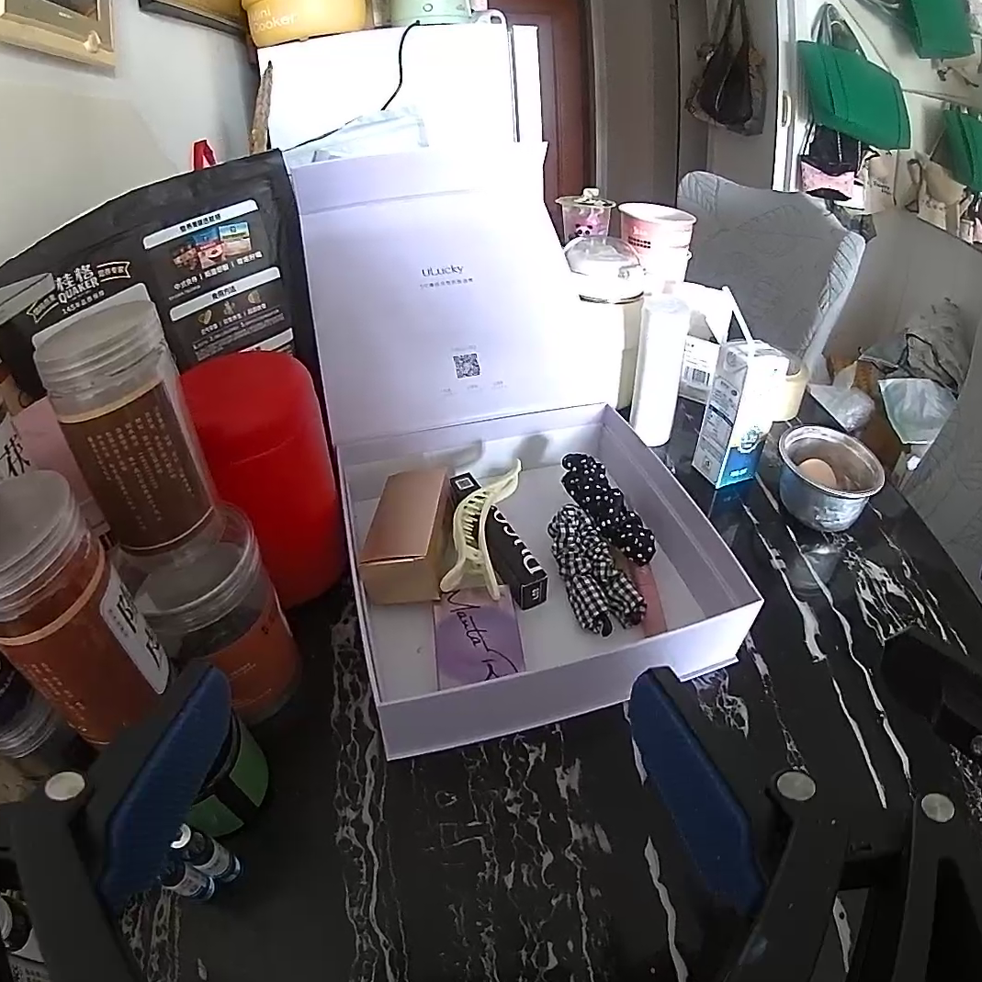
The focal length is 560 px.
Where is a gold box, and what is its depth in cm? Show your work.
Location: (404, 535)
Edges: (367, 532), (450, 540)
Size in pixels = √((450 - 367)² + (540 - 532)²) = 83 px
Real size ≈ 5.3 cm
Distance from the camera = focal length · real size / size in pixels = 560 · 5.3 / 83 = 35.8 cm
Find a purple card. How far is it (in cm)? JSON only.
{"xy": [479, 641], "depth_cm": 32.2}
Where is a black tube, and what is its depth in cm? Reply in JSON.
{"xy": [513, 557], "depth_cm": 35.8}
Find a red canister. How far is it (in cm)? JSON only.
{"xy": [257, 462], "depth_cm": 29.7}
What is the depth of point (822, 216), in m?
0.564
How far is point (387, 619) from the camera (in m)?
0.360
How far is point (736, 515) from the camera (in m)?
0.410
